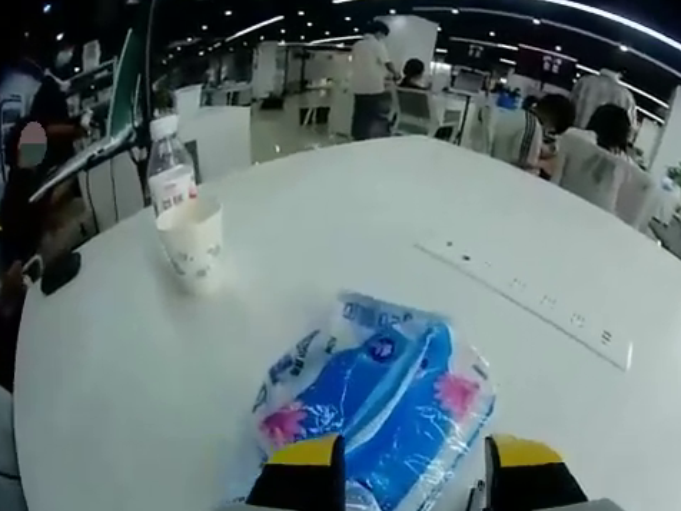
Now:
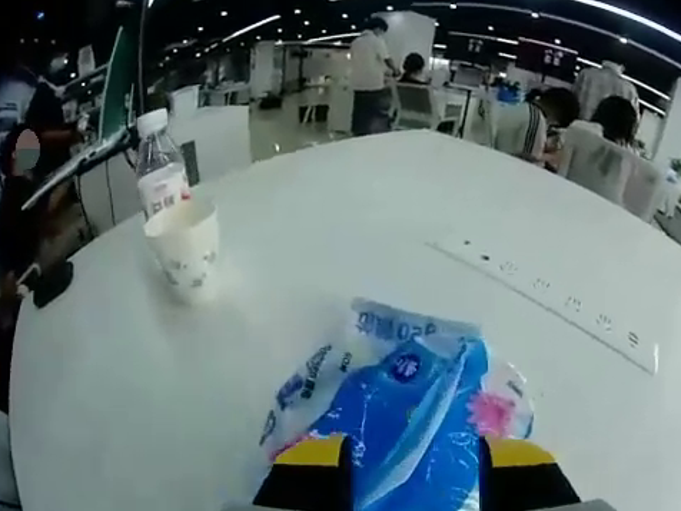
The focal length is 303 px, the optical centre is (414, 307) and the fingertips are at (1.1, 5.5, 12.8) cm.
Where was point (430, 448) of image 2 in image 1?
[396, 415]
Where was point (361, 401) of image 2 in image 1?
[342, 377]
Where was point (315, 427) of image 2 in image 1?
[301, 398]
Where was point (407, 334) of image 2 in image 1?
[386, 322]
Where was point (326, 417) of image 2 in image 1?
[311, 389]
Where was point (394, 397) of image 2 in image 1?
[370, 374]
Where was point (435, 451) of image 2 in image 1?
[402, 421]
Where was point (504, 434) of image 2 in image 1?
[467, 412]
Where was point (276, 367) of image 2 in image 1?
[270, 348]
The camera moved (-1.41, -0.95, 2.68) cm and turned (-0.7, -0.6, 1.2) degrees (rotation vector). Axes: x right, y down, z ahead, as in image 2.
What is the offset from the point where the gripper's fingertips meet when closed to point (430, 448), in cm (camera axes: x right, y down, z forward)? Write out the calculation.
In image 1: (396, 415)
Lens distortion: too large to triangulate
Depth ≈ 14.2 cm
Right of the camera ≈ 0.8 cm
Down from the camera ≈ 7.1 cm
From the fingertips = (right, down, depth) - fingertips = (0.8, 7.1, 14.2) - (1.1, 5.5, 12.8) = (-0.3, 1.6, 1.4) cm
Would closing now pinch that exact spot? maybe
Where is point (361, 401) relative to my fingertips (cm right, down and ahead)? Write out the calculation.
In image 1: (342, 377)
Lens distortion: small
With the camera's turn undone = (342, 377) rotated by (0.7, 0.6, -1.2) degrees = (347, 374)
Shift in y = 374 - 401 = -27 px
Pixels from centre = 374 - 307 = 67 px
Depth = (focal length × move down - pixels from centre × move ahead) / shift = (303 × (-0.95) - 67 × 2.68) / (-27) = (-287.85 - 179.56) / (-27) = -467.41 / (-27) = 17.3 cm
Right of the camera ≈ -3.2 cm
Down from the camera ≈ 5.6 cm
From the fingertips = (right, down, depth) - fingertips = (-3.2, 5.6, 17.3) - (1.1, 5.5, 12.8) = (-4.3, 0.1, 4.5) cm
Would closing now pinch that exact spot? no
